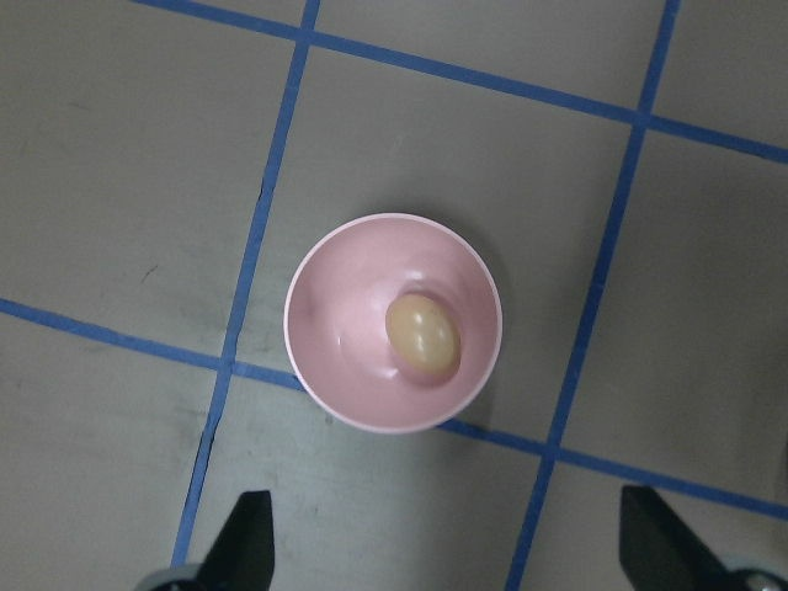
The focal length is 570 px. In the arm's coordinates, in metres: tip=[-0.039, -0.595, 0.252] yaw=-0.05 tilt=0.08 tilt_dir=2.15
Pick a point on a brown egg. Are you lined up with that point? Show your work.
Brown egg: pixel (422, 331)
Where the gripper would land: (431, 371)
Gap right in the picture ≈ -0.005 m
Gap up in the picture ≈ 0.026 m
Picture right, in the arm's axes = (cos(yaw), sin(yaw)) = (cos(-0.05), sin(-0.05)) = (0.999, -0.050)
Picture up, in the arm's axes = (-sin(yaw), cos(yaw)) = (0.050, 0.999)
Move = gap right × picture right + gap up × picture up = -0.005 × (0.999, -0.050) + 0.026 × (0.050, 0.999) = (-0.004, 0.026) m
Goal = tip + move = (-0.039, -0.595) + (-0.004, 0.026) = (-0.043, -0.569) m
Distance to move = √((-0.004)² + 0.026²) = 0.026 m
Lined up (within 0.02 m)? 0.026 ≥ 0.02, so no
